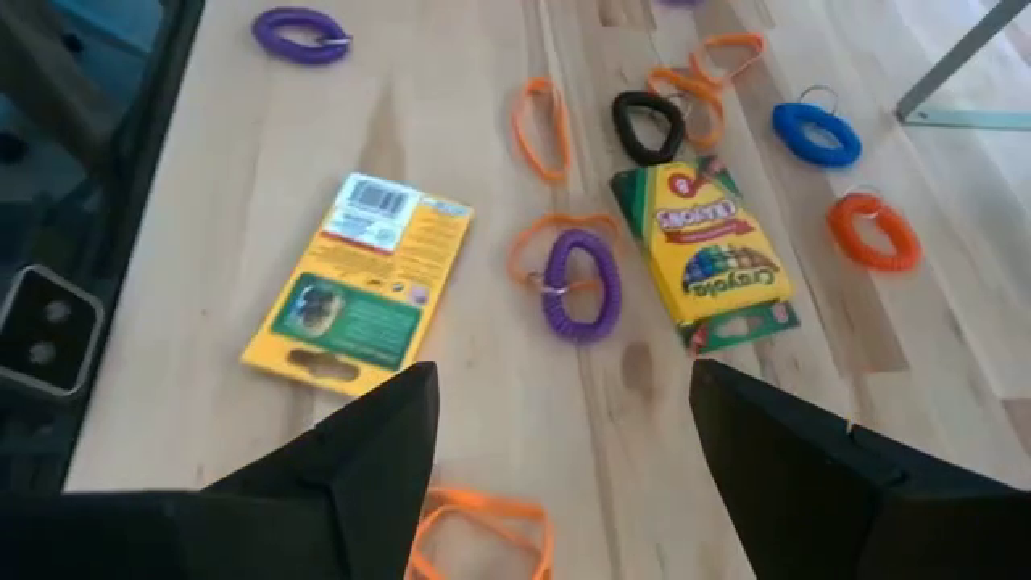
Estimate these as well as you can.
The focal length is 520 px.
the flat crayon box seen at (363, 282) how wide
7.3 cm
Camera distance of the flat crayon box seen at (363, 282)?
25.4 cm
